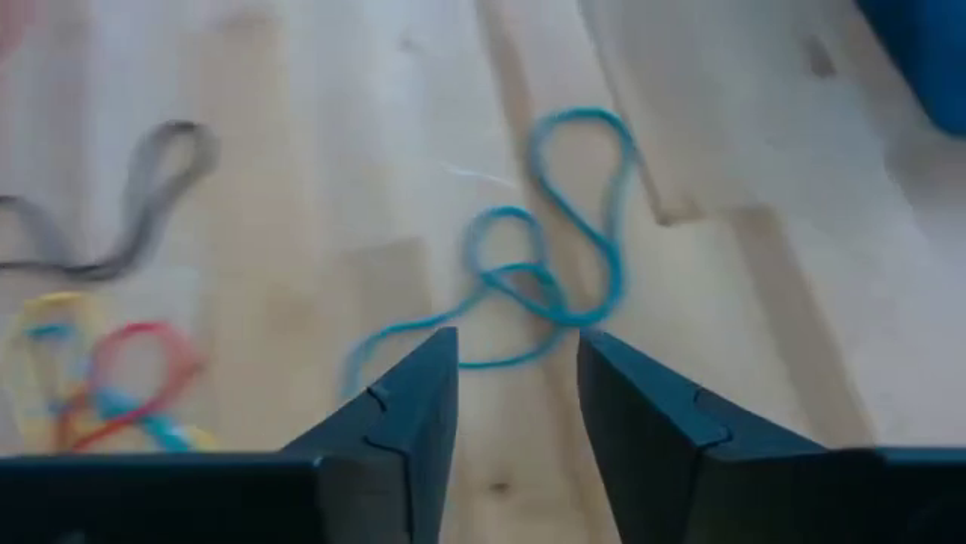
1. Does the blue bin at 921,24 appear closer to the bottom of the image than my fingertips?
no
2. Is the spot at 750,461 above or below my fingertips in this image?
below
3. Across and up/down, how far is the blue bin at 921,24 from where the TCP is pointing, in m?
0.15 m to the right, 0.08 m up
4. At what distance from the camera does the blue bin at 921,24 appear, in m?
0.18 m
